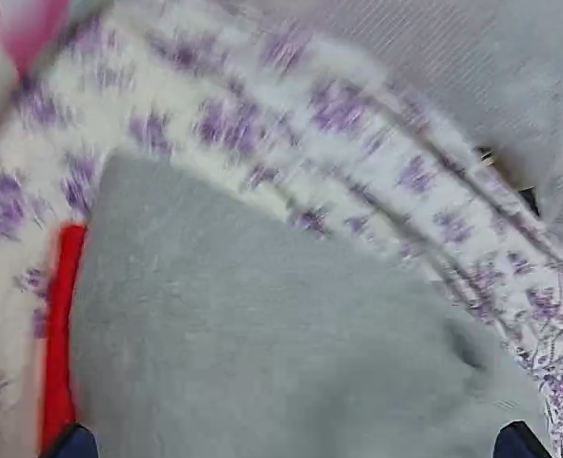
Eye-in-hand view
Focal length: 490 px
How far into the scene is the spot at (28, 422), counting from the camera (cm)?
about 17.3 centimeters
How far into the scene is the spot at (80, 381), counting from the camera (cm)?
about 18.4 centimeters
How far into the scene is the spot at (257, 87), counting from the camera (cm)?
about 45.0 centimeters
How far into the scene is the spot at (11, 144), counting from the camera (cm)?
about 24.6 centimeters
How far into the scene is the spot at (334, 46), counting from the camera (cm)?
about 49.2 centimeters
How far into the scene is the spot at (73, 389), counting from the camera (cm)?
about 18.2 centimeters
